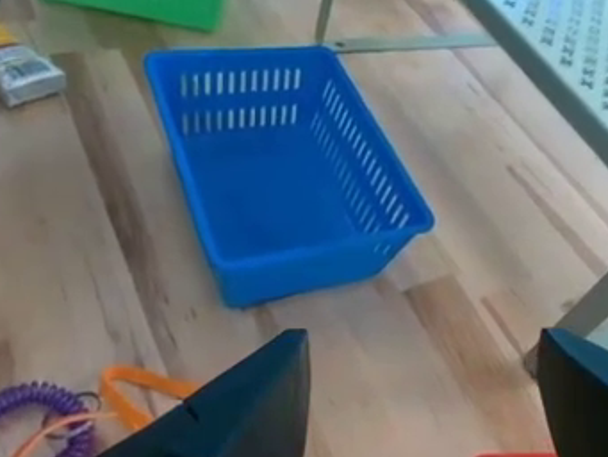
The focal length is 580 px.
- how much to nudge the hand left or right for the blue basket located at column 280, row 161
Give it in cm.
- 7.5 centimetres left
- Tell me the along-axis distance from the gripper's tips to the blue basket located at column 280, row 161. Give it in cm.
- 26.9 centimetres
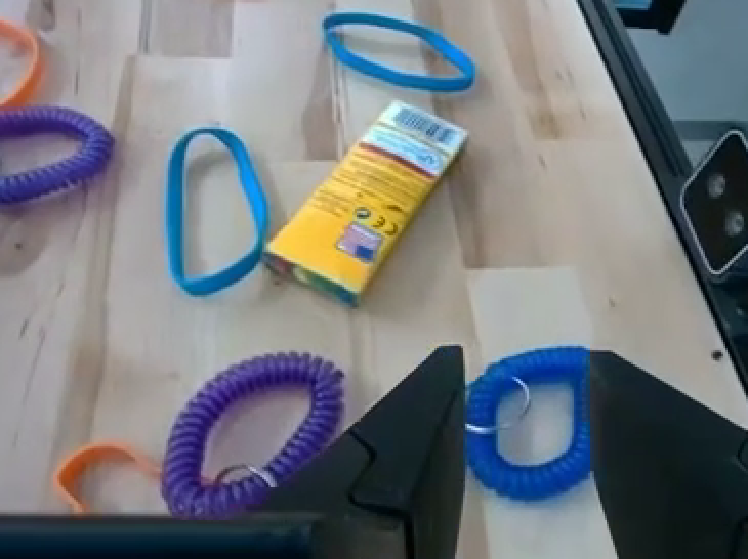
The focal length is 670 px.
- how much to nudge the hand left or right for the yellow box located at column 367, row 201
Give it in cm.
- 4.6 centimetres left
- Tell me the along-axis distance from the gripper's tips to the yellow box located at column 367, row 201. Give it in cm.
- 14.1 centimetres
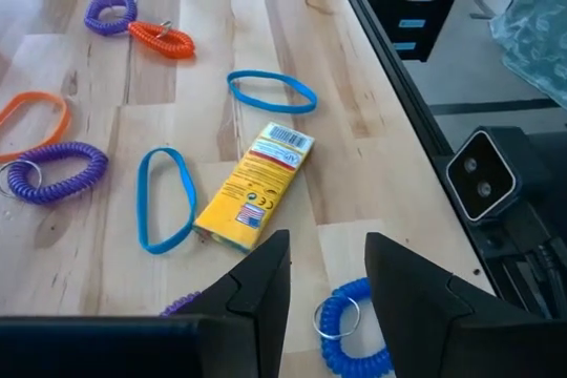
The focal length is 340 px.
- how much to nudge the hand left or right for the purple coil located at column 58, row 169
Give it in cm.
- 16.5 centimetres left
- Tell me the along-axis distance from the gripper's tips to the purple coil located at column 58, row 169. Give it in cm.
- 11.3 centimetres
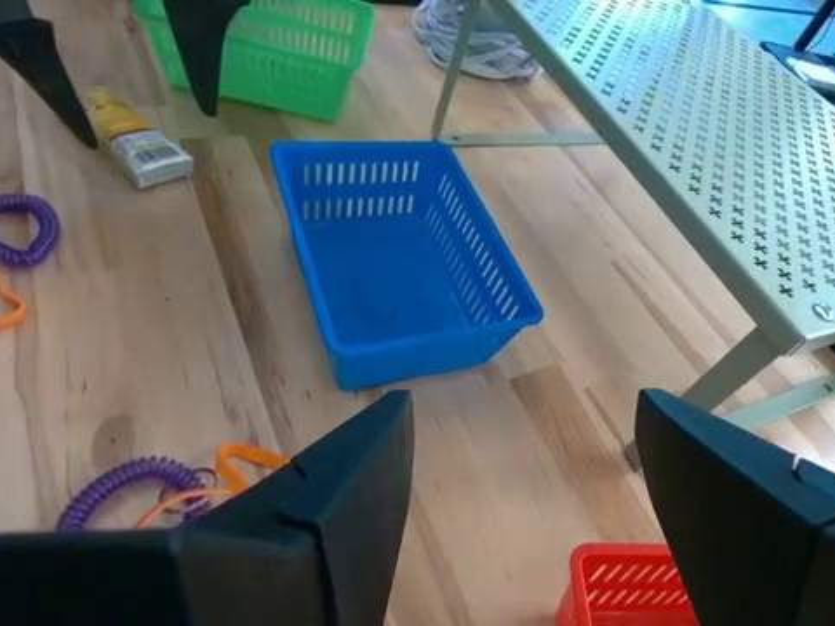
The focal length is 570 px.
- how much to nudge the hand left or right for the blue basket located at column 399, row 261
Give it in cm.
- 6.6 centimetres left
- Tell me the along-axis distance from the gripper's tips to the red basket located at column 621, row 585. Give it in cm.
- 9.0 centimetres
